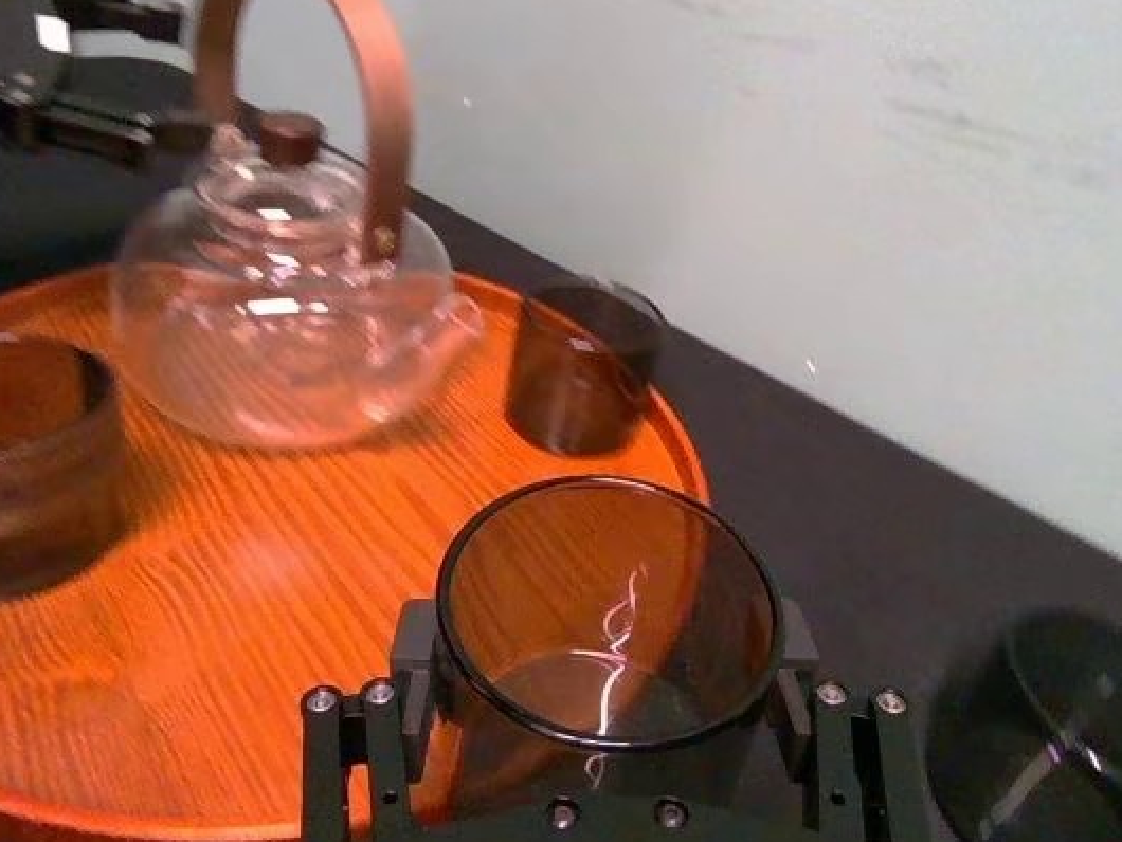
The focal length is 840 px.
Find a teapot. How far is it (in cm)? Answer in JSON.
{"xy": [291, 312], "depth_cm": 31.2}
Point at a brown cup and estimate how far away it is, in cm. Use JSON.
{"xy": [3, 417], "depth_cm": 28.8}
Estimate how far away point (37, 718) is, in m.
0.228
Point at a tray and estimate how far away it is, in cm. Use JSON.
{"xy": [106, 718], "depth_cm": 23.2}
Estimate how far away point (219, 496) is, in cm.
31.5
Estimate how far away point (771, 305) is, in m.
0.483
